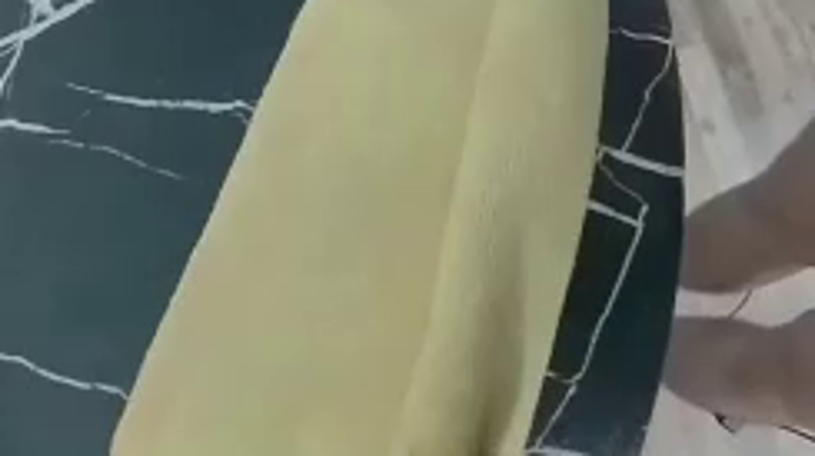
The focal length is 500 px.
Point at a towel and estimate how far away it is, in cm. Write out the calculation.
Location: (424, 144)
Endpoints: (227, 178), (575, 253)
Apparent size = √((575 - 227)² + (253 - 178)²) = 356 px
Real size ≈ 9.8 cm
Depth = focal length × real size / apparent size = 500 × 9.8 / 356 = 13.8 cm
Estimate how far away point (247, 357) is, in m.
0.122
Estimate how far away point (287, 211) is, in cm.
13.1
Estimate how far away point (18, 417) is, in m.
0.114
